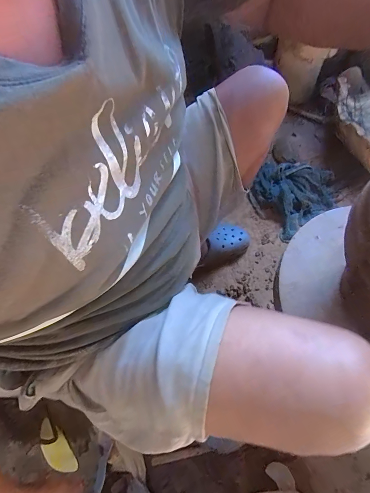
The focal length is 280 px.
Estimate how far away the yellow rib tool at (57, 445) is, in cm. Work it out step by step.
Opposite edges: (44, 417), (72, 472)
Actual span across the view ~ 13.3 cm
Apparent span = sqrt((72 - 44)**2 + (472 - 417)**2) = 62 px
Distance from the camera = focal length * actual span / apparent span = 280 * 13.3 / 62 = 60.1 cm
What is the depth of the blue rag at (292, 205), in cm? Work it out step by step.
Opposite edges: (262, 211), (320, 168)
Actual span across the view ~ 23.9 cm
Apparent span = sqrt((320 - 262)**2 + (211 - 168)**2) = 72 px
Distance from the camera = focal length * actual span / apparent span = 280 * 23.9 / 72 = 92.9 cm
